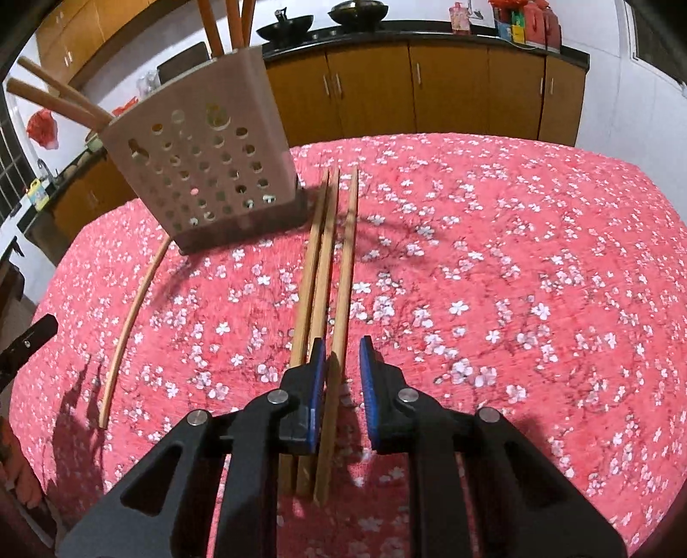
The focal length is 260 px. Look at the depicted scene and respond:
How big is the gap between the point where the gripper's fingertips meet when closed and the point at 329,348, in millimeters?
15

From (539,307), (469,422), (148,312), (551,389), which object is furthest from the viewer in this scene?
(148,312)

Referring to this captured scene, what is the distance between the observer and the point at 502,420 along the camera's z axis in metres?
0.061

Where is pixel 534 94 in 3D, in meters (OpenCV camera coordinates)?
(1.058, -1.023, 0.897)

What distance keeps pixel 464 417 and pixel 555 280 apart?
0.132 m

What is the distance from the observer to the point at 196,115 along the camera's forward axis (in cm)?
12.5

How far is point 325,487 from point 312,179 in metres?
0.255

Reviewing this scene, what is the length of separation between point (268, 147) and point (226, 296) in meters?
0.108

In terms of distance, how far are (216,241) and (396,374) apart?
0.631 feet

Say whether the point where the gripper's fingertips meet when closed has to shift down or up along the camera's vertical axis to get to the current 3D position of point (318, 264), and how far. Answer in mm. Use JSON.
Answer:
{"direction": "up", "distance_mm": 46}

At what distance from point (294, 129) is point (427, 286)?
132.0cm

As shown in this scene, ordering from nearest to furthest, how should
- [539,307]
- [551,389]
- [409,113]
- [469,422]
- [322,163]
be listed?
1. [469,422]
2. [551,389]
3. [539,307]
4. [322,163]
5. [409,113]

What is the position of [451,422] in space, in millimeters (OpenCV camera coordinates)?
(31, 42, 64)

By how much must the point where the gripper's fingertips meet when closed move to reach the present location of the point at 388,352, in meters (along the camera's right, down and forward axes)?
(0.023, 0.002, 0.005)

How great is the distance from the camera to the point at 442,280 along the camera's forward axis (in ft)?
0.511

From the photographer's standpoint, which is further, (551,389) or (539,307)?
(539,307)

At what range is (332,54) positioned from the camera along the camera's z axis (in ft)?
2.874

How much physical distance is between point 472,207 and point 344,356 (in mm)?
156

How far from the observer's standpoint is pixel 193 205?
18.3cm

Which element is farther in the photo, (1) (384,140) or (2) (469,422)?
(1) (384,140)

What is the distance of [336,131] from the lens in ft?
3.964

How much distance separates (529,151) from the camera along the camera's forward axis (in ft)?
0.812

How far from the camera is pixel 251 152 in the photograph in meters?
0.160

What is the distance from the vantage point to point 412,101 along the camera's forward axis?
1061 millimetres

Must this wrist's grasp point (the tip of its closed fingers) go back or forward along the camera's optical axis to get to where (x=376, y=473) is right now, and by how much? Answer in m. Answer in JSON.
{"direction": "back", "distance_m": 0.032}

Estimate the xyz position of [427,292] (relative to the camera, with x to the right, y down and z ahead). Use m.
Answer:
(0.050, 0.008, 0.152)

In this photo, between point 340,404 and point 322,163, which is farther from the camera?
point 322,163
